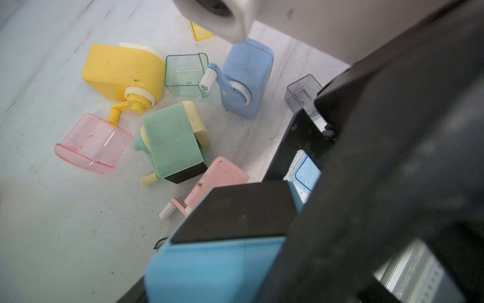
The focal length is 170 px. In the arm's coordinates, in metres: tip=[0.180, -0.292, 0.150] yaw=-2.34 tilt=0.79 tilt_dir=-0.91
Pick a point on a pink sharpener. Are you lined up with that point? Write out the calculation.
Pink sharpener: at (222, 174)
Spot straight below the gripper: (236, 226)
Gap right in the image ≈ -0.018 m
Gap up in the image ≈ 0.055 m
Image right, in the arm's axes = (cos(yaw), sin(yaw)) = (cos(-2.34), sin(-2.34)) = (-0.696, -0.718)
Image up, in the arm's axes = (-sin(yaw), cos(yaw)) = (0.718, -0.696)
Move = gap right · image right + gap up · image up = -0.018 · (-0.696, -0.718) + 0.055 · (0.718, -0.696) = (0.052, -0.025) m
New position = tip + move = (0.180, -0.292) + (0.052, -0.025) = (0.232, -0.317) m
Length of the move = √(0.052² + (-0.025)²) = 0.058 m
Lined up (within 0.02 m)? 0.058 ≥ 0.02, so no
